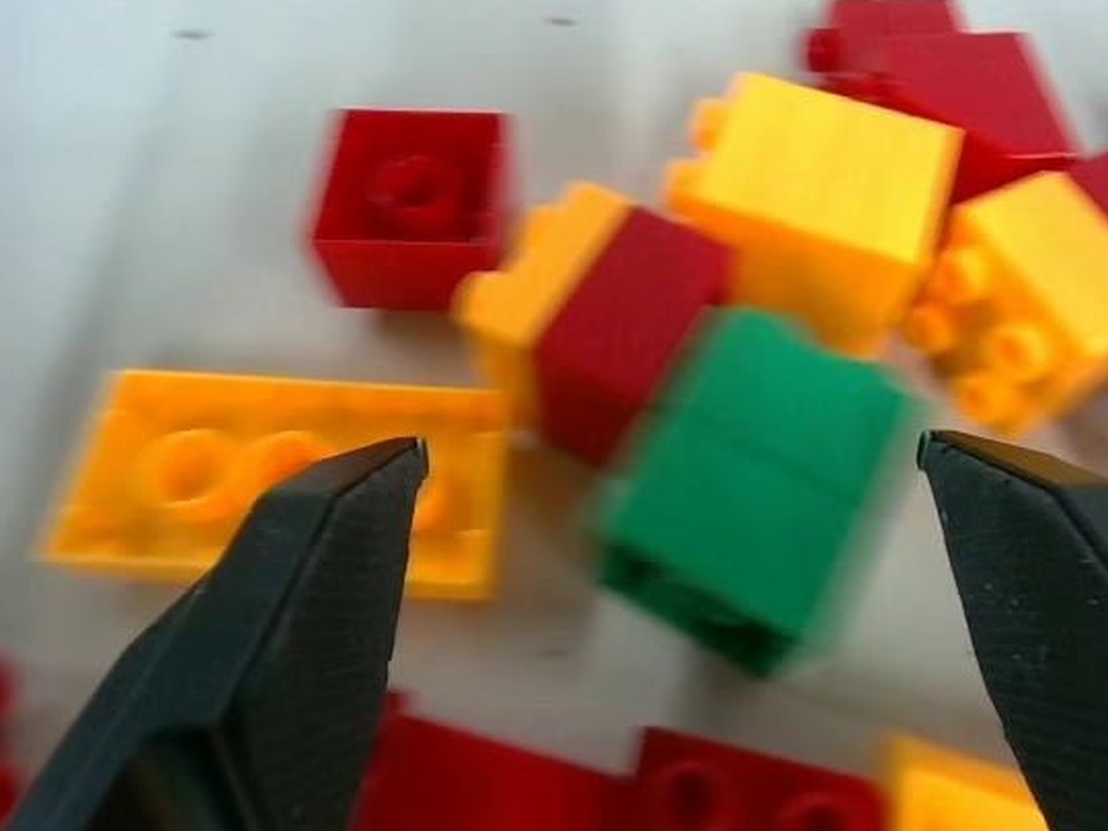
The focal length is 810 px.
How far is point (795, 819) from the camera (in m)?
0.092
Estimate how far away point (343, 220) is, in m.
0.132
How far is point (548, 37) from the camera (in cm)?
18.5
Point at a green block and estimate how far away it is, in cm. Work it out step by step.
Position in the image: (758, 382)
Edge pixels: (691, 348), (891, 447)
Apparent size = sqrt((891 - 691)**2 + (447 - 348)**2) = 223 px
Actual size ~ 3.0 cm
Depth = focal length * actual size / apparent size = 810 * 3.0 / 223 = 10.9 cm
